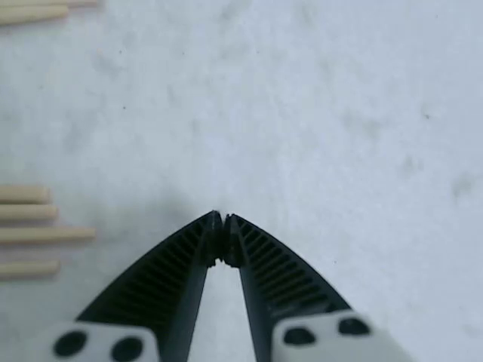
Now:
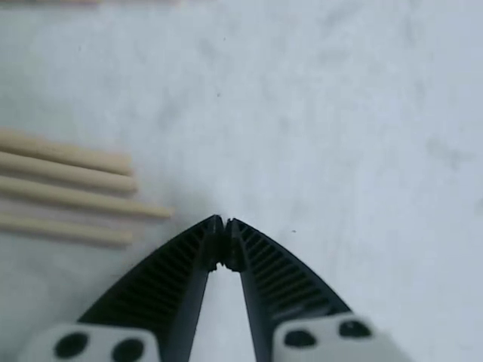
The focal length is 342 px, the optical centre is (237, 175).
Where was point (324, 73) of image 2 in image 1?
[229, 69]
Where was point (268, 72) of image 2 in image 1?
[172, 77]
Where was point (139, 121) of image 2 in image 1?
[48, 146]
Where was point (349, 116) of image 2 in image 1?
[261, 105]
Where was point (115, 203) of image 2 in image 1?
[36, 233]
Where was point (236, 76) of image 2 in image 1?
[140, 86]
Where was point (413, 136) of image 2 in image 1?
[327, 114]
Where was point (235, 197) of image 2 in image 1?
[160, 204]
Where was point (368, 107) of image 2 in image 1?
[278, 94]
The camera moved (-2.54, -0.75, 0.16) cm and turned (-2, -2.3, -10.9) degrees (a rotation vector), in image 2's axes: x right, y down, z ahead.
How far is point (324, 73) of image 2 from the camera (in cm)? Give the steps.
Same point in image 1: (229, 69)
Lens distortion: small
With the camera's turn undone = (229, 69) rotated by (2, 2.3, 10.9) degrees = (264, 57)
Disparity in x = 264 - 324 = -60 px
Pixels from centre = 264 - 237 = 27 px
Depth = (focal length * move right - pixels from centre * move ahead) / disparity = (342 * (-2.54) - 27 * 0.16) / (-60) = (-868.68 - 4.32) / (-60) = -873 / (-60) = 14.6 cm
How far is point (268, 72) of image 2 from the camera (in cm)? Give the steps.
Same point in image 1: (172, 77)
Lens distortion: small
With the camera's turn undone = (172, 77) rotated by (2, 2.3, 10.9) degrees = (206, 55)
Disparity in x = 206 - 268 = -62 px
Pixels from centre = 206 - 237 = -31 px
Depth = (focal length * move right - pixels from centre * move ahead) / disparity = (342 * (-2.54) - (-31) * 0.16) / (-62) = (-868.68 - (-4.96)) / (-62) = -863.72 / (-62) = 13.9 cm
